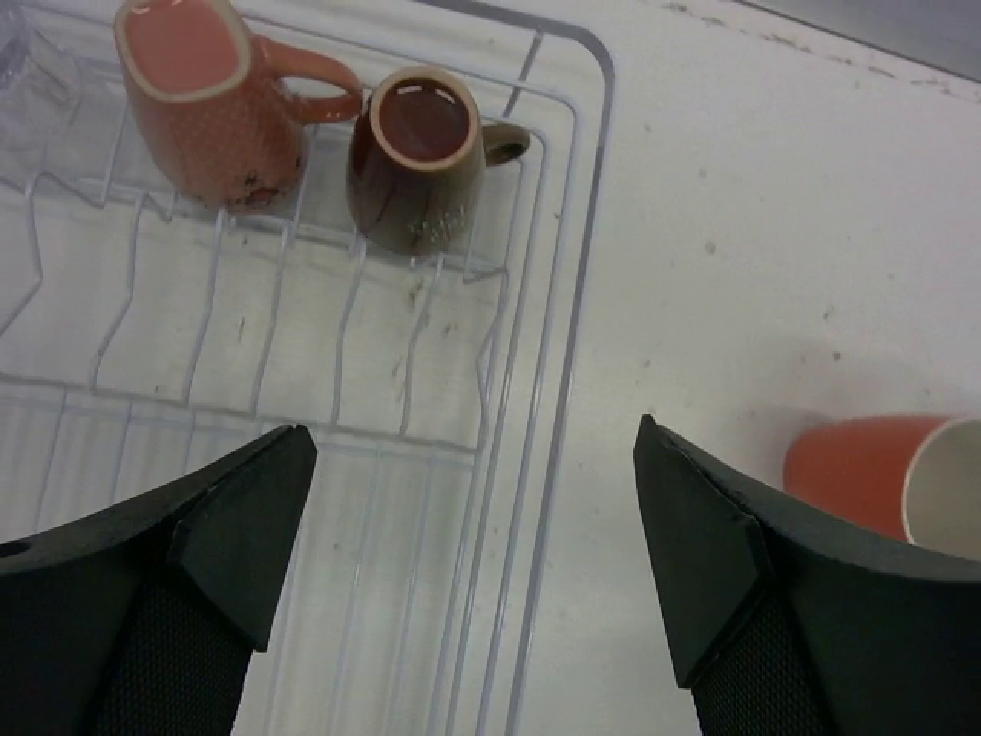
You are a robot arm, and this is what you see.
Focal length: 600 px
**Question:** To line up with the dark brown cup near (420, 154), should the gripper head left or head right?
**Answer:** left

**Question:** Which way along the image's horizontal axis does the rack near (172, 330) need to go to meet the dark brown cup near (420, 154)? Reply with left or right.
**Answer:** right

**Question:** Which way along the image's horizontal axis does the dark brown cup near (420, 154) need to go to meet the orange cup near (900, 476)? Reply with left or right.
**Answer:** right

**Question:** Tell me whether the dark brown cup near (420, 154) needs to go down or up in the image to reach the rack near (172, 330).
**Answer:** down

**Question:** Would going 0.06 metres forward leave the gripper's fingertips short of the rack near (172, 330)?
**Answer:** Yes.

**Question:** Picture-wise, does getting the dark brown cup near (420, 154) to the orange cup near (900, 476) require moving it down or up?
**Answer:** down

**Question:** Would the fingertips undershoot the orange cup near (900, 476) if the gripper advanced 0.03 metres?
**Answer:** Yes.

